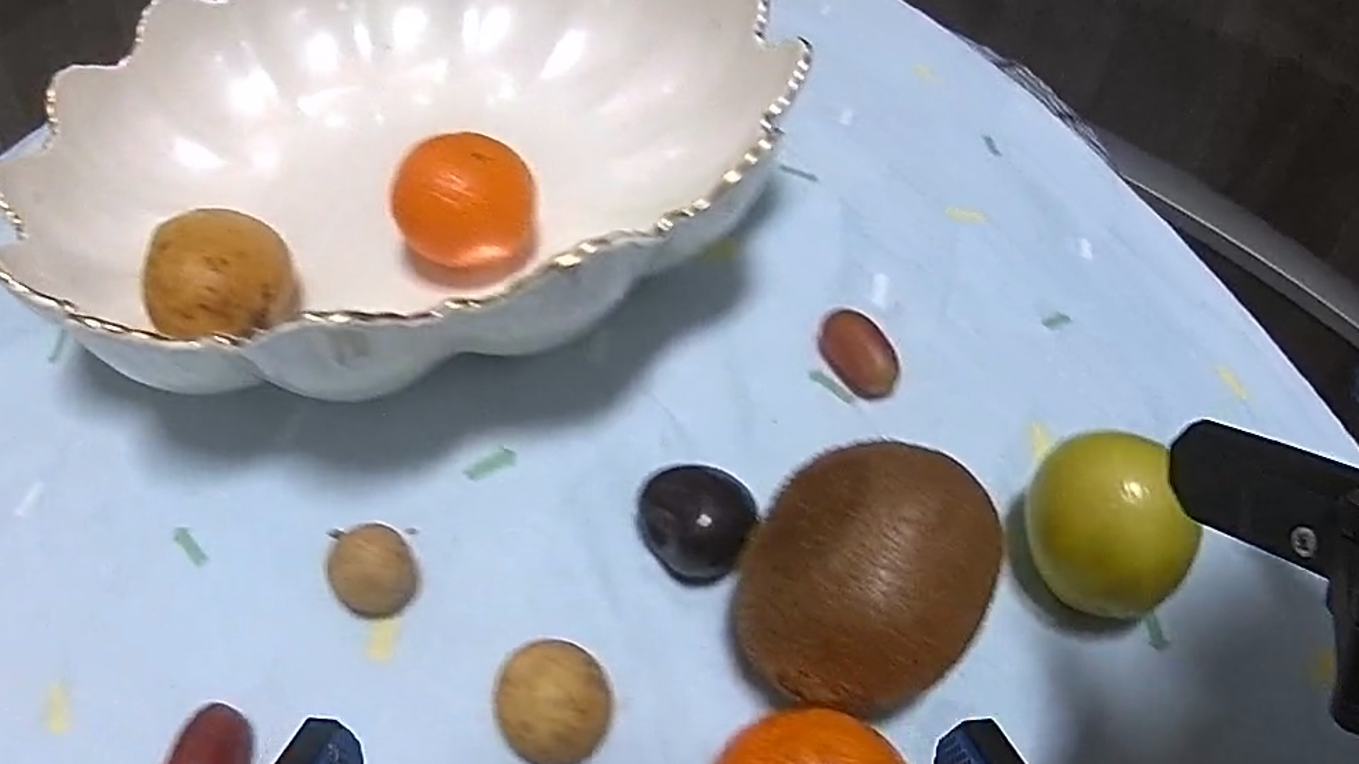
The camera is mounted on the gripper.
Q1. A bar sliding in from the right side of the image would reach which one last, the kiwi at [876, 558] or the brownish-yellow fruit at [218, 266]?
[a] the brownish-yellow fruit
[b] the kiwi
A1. a

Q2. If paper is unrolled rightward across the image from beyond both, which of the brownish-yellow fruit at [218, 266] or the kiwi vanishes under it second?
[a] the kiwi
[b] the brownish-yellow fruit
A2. a

